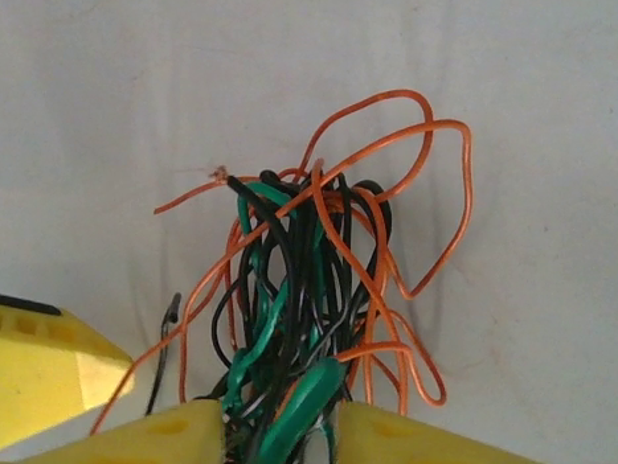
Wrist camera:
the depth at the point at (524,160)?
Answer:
~14.6 cm
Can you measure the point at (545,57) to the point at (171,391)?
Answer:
~17.6 cm
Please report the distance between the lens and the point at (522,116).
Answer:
~14.6 cm
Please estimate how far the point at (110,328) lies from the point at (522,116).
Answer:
~18.0 cm
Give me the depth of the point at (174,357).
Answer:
~20.6 cm
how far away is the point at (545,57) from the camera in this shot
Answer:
~14.3 cm
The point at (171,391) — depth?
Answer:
~20.7 cm
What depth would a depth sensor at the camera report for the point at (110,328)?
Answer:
~22.2 cm
